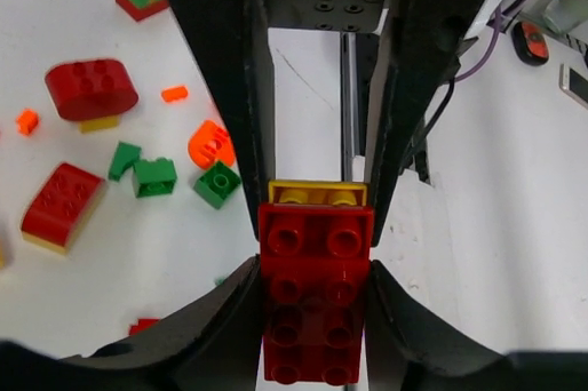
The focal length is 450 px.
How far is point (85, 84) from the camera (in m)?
0.349
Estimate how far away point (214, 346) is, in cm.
8.3
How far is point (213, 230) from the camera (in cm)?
40.9
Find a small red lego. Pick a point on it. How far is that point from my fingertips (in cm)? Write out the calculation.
Where the fingertips would meet: pixel (314, 267), depth ≈ 14.9 cm
Small red lego: pixel (88, 90), depth ≈ 34.9 cm
Ahead = object depth - fingertip depth = 34.9 - 14.9 = 20.0 cm
Right of the fingertips ≈ -18.6 cm
Down from the fingertips ≈ -11.5 cm
Straight-line distance = √(ahead² + right² + down²) = √(20.0² + (-18.6)² + (-11.5)²) = 29.6 cm
